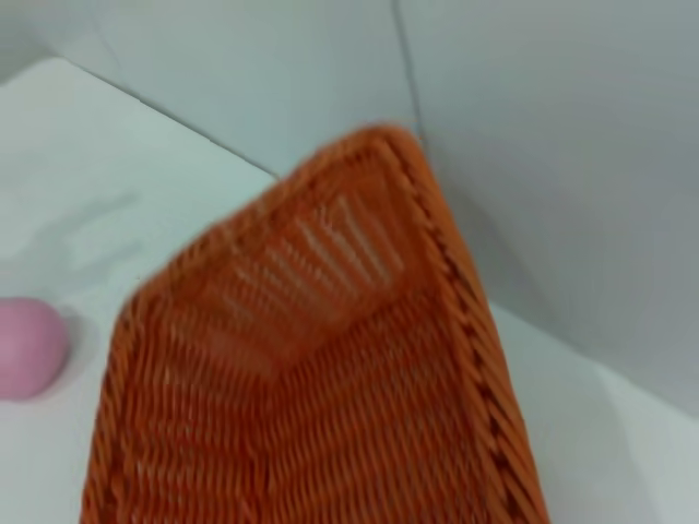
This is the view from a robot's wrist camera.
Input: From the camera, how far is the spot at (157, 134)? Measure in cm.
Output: 60.5 centimetres
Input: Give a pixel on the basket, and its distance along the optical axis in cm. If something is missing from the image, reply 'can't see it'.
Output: (328, 415), 36.8 centimetres
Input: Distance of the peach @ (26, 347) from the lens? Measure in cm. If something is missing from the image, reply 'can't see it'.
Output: 40.8 centimetres
